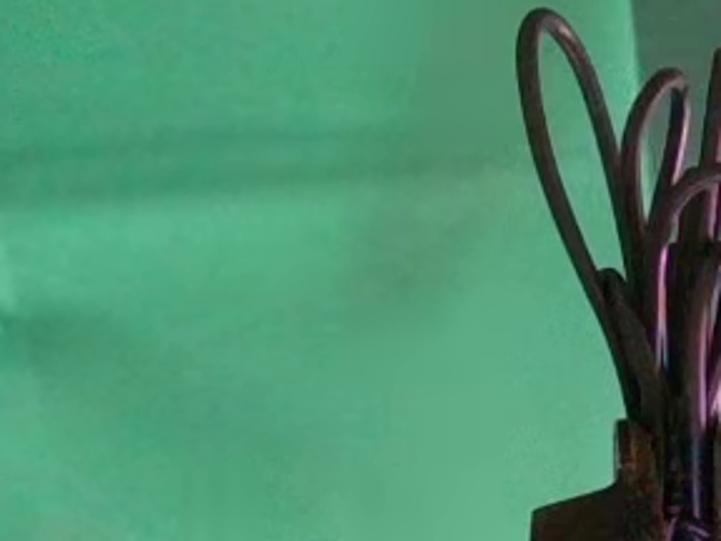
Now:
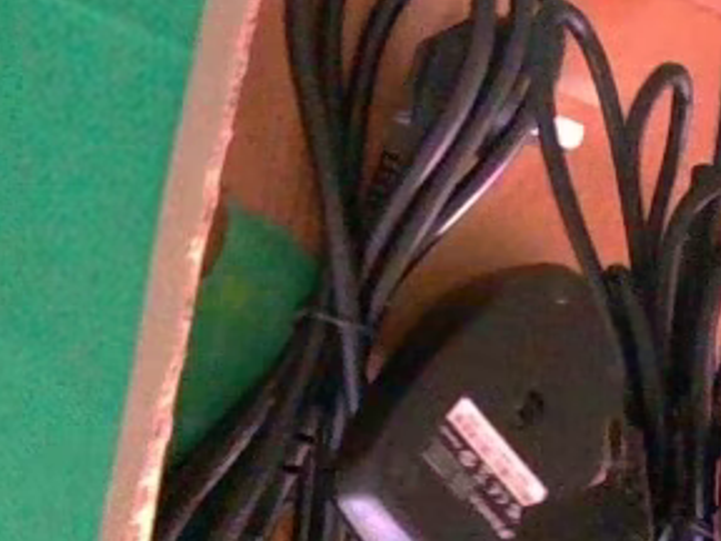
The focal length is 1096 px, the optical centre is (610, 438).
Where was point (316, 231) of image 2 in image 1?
out of view
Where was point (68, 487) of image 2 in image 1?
out of view
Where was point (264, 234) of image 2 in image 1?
out of view
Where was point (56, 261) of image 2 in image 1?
out of view
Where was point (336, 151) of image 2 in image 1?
out of view
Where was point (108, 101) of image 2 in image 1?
out of view
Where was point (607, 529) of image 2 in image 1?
on the gripper
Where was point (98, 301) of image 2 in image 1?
out of view
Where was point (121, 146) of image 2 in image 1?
out of view
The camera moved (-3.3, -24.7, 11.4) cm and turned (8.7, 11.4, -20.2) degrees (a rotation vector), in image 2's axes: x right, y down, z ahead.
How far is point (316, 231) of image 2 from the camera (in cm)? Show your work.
In image 1: out of view, so can't triangulate
Depth by eye: about 26.8 cm
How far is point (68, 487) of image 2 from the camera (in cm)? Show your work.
In image 1: out of view, so can't triangulate
Depth by eye: about 24.2 cm
